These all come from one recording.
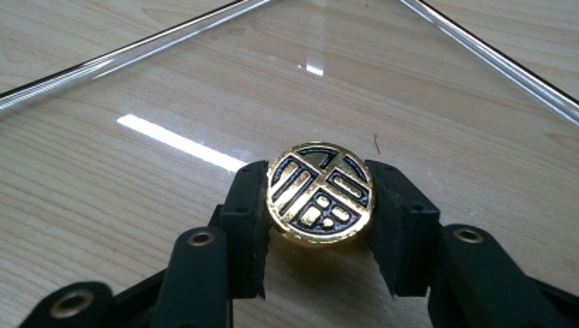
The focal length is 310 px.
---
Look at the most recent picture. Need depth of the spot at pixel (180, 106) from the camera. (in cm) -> 14.3
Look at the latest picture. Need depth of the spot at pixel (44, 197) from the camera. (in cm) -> 12.0
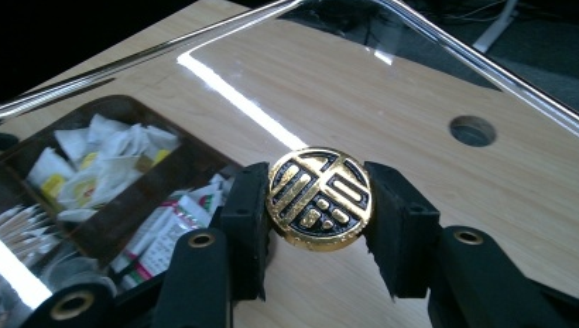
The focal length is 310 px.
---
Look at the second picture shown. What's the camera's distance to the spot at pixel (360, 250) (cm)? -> 26.9
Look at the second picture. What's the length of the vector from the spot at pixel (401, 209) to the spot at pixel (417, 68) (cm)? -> 40.1
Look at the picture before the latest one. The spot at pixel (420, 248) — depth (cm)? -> 7.2
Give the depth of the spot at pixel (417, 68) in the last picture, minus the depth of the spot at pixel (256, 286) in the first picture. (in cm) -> 34.5
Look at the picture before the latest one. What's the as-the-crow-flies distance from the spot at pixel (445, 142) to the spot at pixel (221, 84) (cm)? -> 10.7
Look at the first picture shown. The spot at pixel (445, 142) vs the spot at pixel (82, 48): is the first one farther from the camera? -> no
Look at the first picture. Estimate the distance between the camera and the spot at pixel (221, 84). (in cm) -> 15.0
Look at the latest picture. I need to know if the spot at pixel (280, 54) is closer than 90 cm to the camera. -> yes
